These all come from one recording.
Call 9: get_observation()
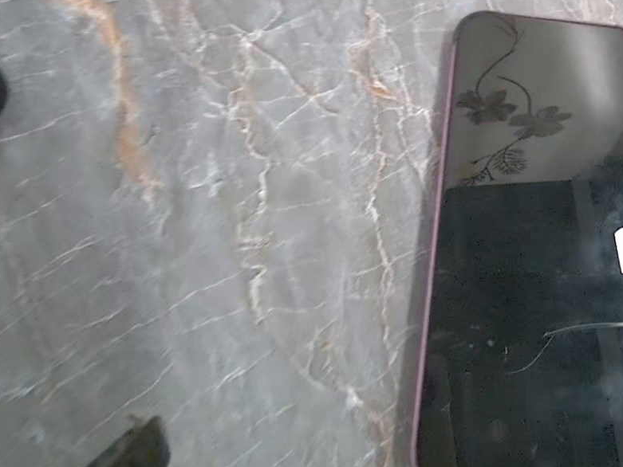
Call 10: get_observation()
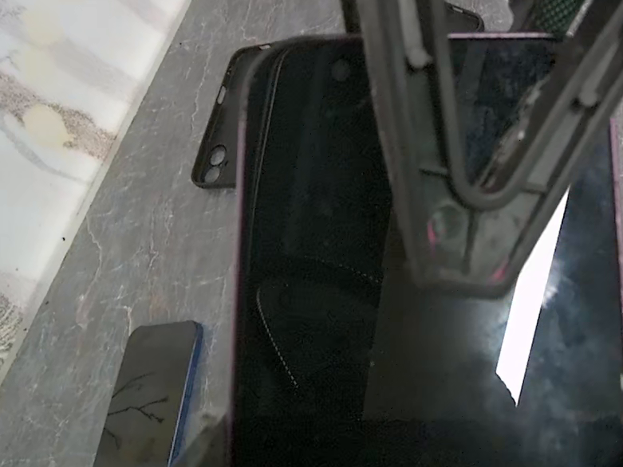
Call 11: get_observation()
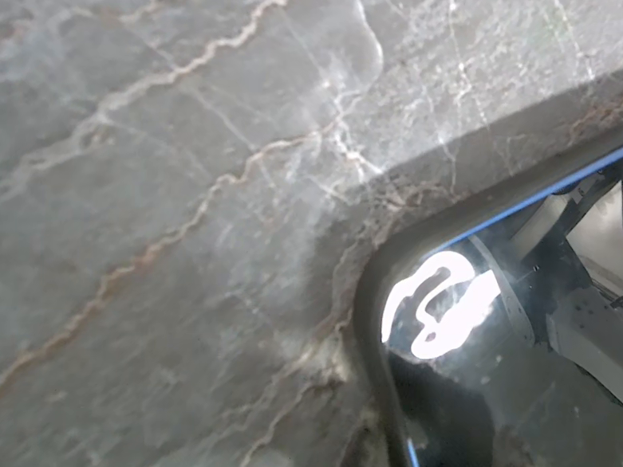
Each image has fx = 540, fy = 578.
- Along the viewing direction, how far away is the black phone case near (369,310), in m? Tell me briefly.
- Depth: 0.095 m.
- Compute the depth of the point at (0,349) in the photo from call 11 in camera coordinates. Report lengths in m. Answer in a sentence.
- It's roughly 0.084 m from the lens.
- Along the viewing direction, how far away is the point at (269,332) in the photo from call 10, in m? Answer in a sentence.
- Its depth is about 0.098 m.
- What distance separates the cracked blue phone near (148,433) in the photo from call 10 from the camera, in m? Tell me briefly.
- Estimated at 0.461 m.
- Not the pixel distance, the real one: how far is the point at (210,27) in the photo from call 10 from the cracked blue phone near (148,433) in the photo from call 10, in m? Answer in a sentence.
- That's roughly 0.395 m.
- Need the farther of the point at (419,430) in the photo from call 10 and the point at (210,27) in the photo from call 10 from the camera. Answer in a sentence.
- The point at (210,27) in the photo from call 10 is the more distant one.
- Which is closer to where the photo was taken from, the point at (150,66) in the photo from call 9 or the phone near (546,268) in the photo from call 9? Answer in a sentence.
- The phone near (546,268) in the photo from call 9 is closer to the camera.
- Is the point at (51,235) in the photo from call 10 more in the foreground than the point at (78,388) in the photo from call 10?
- no
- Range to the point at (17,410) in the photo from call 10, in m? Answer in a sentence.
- Its depth is about 0.558 m.
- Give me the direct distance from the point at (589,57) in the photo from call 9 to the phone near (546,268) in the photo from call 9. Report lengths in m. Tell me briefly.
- Estimated: 0.075 m.
